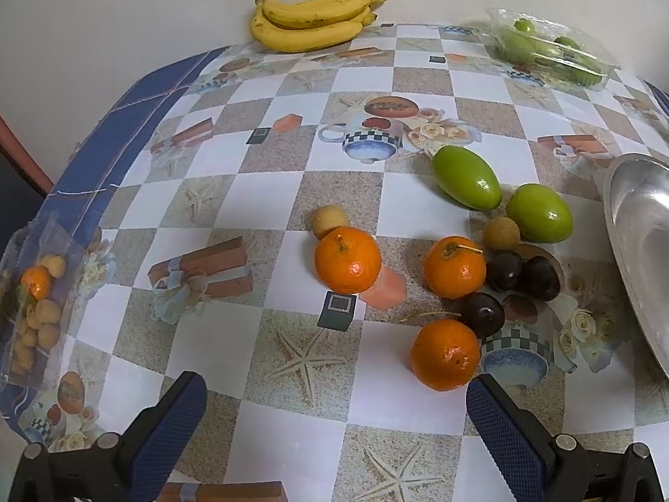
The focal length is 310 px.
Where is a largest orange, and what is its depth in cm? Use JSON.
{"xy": [454, 269], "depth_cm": 16.2}
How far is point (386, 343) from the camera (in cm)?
18.0
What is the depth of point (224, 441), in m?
0.169
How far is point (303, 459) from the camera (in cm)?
15.8
